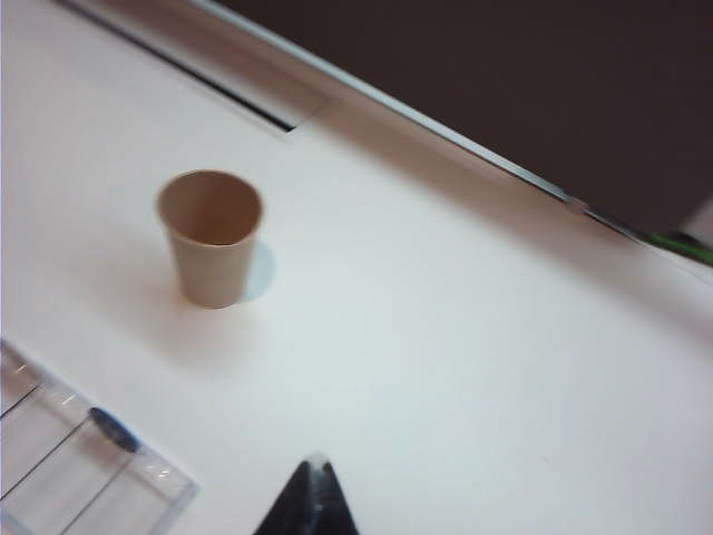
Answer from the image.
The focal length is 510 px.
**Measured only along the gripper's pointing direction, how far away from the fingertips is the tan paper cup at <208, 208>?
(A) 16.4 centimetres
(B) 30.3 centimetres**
(B)

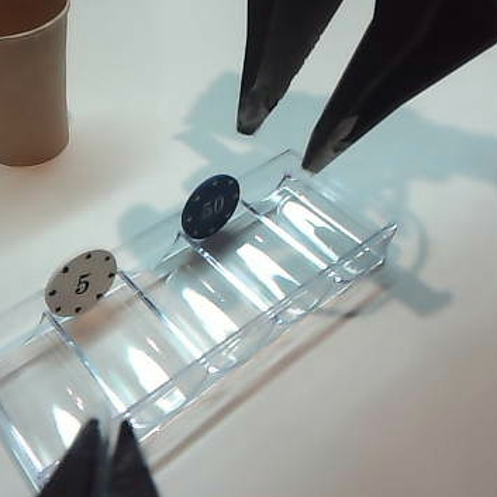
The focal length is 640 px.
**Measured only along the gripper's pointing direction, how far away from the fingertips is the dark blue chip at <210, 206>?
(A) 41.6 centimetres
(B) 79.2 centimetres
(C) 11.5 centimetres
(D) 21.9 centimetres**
(D)

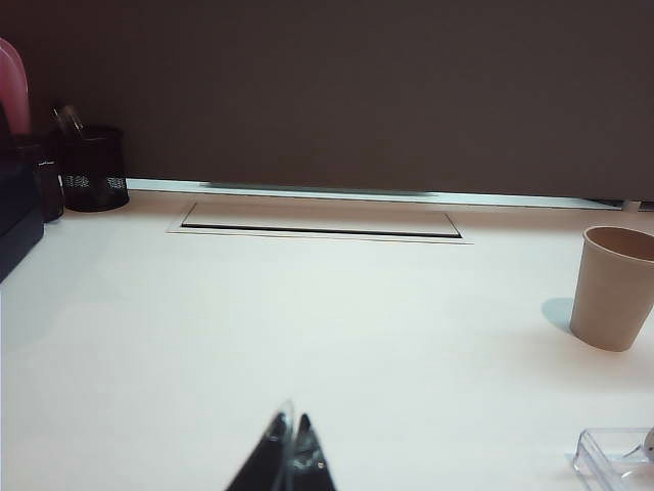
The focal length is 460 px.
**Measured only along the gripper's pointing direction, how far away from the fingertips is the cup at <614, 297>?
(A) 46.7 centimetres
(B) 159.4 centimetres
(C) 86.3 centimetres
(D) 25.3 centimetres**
(D)

